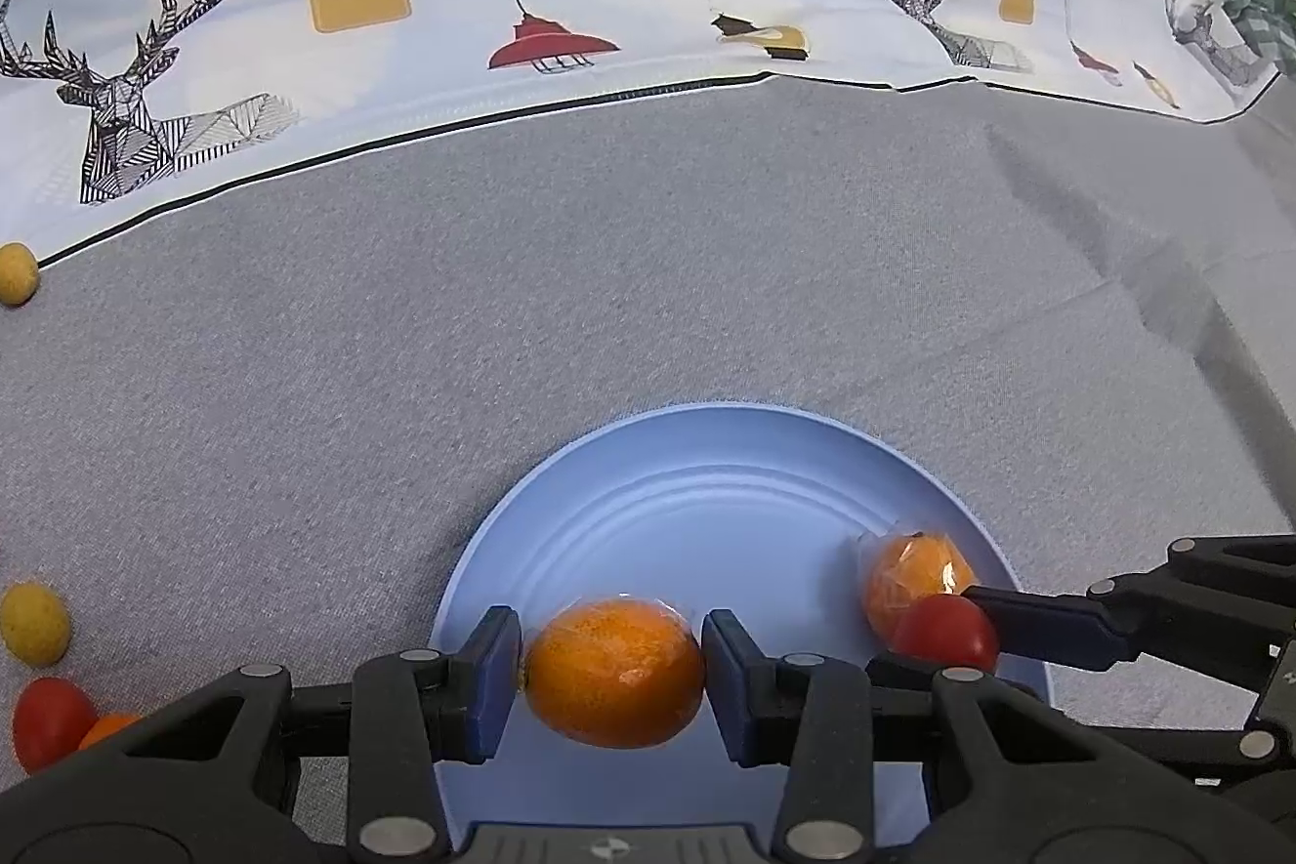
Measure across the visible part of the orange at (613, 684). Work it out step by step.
Physical size: about 3.1 cm
Edges: (613, 597), (613, 749)
Apparent size = 749 - 597 = 152 px
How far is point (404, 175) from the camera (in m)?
0.308
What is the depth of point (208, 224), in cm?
27.8
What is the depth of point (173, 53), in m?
0.319
